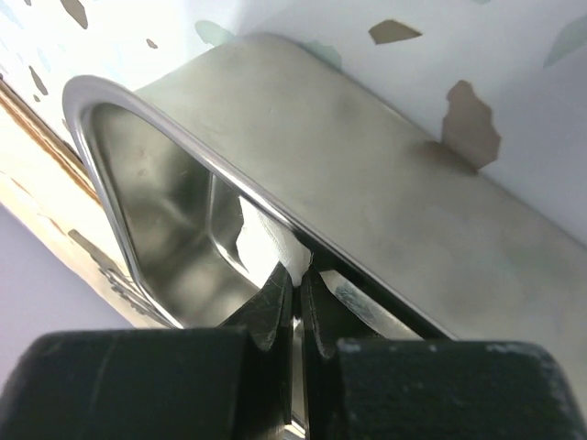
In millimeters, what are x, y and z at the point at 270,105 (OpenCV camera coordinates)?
(-7, -26, 77)

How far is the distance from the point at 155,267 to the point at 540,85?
0.486 ft

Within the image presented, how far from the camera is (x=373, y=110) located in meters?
0.082

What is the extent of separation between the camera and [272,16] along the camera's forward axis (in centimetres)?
8.5

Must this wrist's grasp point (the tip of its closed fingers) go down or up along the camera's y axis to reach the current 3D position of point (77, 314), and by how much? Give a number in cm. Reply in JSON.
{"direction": "down", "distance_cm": 18.7}

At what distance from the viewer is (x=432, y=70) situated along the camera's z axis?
72mm

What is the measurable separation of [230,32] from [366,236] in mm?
68

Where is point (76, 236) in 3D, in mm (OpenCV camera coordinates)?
(-272, 13, 433)

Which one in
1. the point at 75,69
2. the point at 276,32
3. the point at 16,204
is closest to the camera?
the point at 276,32

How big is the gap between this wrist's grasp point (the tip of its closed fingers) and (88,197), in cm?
19.4

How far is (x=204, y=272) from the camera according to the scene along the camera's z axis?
0.179 metres

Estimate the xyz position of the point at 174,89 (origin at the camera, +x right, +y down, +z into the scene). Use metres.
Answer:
(-0.026, -0.029, 0.075)

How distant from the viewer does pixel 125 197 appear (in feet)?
0.365

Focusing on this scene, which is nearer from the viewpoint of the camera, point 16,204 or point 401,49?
point 401,49

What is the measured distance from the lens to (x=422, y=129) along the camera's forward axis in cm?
8.2

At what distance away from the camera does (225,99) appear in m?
0.076

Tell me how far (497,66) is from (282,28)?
49 millimetres

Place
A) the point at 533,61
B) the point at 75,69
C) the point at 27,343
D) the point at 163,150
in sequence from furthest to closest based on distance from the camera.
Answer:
the point at 27,343 > the point at 75,69 > the point at 163,150 > the point at 533,61

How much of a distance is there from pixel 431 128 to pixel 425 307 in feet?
0.130

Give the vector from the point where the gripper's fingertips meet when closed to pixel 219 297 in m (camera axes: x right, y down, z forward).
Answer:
(-0.039, 0.018, 0.031)

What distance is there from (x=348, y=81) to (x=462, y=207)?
0.126 ft

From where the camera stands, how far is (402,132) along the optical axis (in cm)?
8.1

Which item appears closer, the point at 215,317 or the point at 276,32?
the point at 276,32

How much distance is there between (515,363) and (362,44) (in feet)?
0.223

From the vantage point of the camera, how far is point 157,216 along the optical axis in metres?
0.134

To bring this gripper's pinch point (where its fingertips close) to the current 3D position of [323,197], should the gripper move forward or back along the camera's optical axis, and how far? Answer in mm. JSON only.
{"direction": "back", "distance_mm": 78}

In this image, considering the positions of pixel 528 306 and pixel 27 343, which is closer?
pixel 528 306
